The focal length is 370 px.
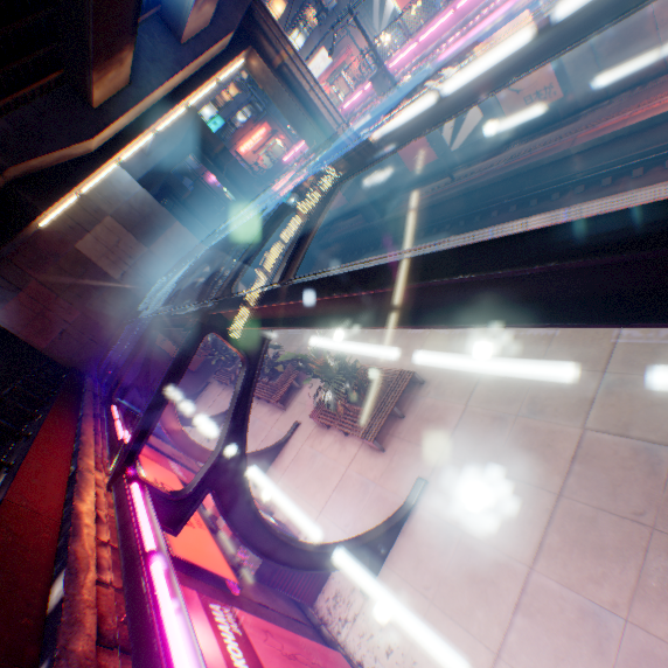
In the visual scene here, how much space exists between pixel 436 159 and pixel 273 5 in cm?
2941

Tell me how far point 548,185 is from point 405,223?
9477 mm

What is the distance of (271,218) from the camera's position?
7.09 metres

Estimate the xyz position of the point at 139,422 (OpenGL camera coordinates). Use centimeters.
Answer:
(-309, -141, -604)

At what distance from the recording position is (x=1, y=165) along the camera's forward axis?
1499 cm

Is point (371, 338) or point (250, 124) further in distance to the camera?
point (250, 124)

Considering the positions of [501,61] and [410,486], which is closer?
[501,61]

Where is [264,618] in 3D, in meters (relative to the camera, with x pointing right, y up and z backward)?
(-1.34, -5.55, -7.23)

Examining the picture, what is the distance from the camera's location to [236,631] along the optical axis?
5737 mm

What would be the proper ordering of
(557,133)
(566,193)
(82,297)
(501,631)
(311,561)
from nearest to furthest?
(501,631), (311,561), (566,193), (557,133), (82,297)

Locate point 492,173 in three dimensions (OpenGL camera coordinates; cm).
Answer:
(830, 837, -1942)

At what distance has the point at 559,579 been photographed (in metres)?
6.27

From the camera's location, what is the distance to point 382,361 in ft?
47.5

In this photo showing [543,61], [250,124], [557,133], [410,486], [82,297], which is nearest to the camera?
[543,61]

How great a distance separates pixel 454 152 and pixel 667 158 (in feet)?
37.2

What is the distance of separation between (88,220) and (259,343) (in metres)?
24.3

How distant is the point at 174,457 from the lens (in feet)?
54.5

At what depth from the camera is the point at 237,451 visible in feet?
22.5

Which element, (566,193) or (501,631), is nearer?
(501,631)

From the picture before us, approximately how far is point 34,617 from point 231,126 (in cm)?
5966

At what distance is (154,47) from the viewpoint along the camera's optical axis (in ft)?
58.0

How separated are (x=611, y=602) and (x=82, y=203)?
3078 centimetres

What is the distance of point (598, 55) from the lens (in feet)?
49.7
